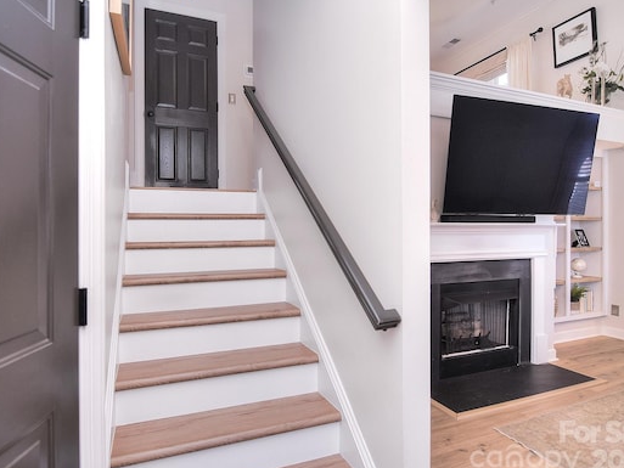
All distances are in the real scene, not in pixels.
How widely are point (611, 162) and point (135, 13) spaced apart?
5.12m

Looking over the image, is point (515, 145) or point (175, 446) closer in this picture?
point (175, 446)

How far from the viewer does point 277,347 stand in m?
2.13

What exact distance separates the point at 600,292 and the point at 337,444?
12.4ft

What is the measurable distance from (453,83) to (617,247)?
9.01 ft

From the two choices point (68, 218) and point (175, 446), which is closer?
point (68, 218)

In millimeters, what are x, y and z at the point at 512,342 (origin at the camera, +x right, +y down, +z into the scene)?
(1633, 884, 3331)

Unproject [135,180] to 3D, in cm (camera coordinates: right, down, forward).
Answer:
(-184, -56, 407)

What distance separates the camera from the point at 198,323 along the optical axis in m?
1.98

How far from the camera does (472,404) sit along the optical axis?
8.52ft

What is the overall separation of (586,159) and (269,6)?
2811mm

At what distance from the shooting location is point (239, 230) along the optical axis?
9.33 ft

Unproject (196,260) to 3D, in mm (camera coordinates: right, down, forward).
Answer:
(-730, 168, 2479)

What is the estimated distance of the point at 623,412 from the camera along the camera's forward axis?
8.27 feet

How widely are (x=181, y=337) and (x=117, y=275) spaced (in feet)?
1.44

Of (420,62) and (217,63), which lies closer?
(420,62)

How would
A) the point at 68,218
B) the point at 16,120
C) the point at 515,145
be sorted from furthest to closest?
the point at 515,145 > the point at 68,218 > the point at 16,120

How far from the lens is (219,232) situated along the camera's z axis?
2.79 meters

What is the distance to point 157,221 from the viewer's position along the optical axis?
2.62 metres

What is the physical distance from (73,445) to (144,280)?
40.7 inches

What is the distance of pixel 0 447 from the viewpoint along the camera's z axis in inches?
33.5

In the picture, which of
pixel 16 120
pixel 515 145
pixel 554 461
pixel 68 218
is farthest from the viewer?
pixel 515 145

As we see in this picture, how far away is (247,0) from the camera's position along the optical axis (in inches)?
183
